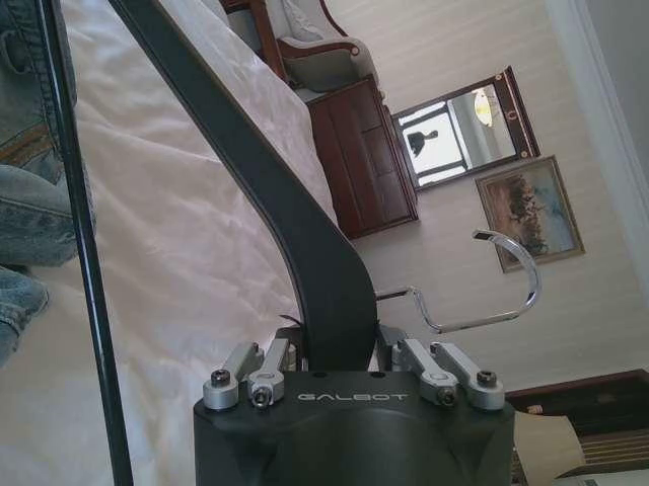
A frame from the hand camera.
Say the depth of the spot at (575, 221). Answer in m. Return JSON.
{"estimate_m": 3.068}
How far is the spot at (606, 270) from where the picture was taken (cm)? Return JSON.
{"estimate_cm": 302.7}
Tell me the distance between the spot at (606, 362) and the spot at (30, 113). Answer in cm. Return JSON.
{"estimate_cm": 381.7}
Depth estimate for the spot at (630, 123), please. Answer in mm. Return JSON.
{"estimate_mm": 2832}
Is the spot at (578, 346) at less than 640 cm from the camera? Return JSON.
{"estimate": true}
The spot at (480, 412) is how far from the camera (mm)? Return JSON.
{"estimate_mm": 113}
